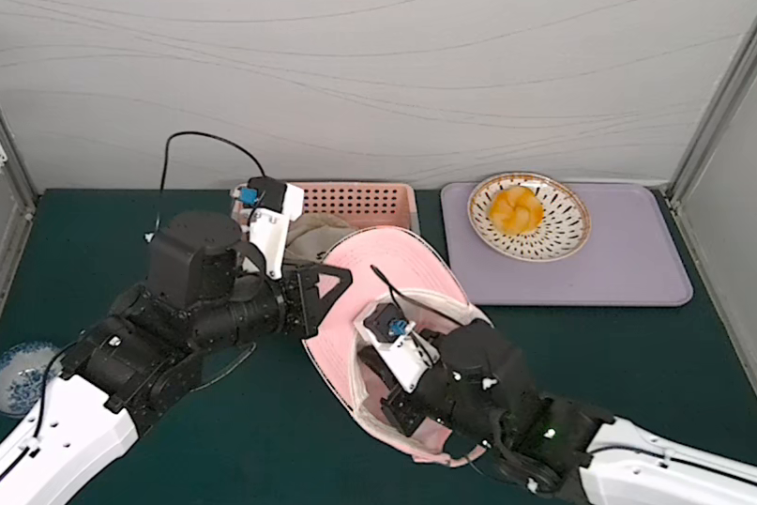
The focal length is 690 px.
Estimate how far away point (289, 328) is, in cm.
62.8
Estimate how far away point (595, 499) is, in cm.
56.0
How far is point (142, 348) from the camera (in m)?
0.516
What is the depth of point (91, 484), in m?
0.495
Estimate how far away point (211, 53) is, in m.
1.062
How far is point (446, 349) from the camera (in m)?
0.616
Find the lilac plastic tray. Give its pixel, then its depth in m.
(631, 253), 1.135 m
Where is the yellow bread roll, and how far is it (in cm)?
(516, 209), 116.7 cm
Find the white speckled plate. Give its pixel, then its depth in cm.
(563, 232), 116.4 cm
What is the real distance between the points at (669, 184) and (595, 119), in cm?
22.6
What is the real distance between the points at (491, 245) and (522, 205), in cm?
10.4
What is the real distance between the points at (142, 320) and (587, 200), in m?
0.903
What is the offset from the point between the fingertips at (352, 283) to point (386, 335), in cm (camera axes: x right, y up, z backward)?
3.1, -4.9, 4.1
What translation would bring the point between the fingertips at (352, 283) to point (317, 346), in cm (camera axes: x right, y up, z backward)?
-3.5, -6.2, 2.6
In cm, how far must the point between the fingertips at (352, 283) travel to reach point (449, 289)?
10.7
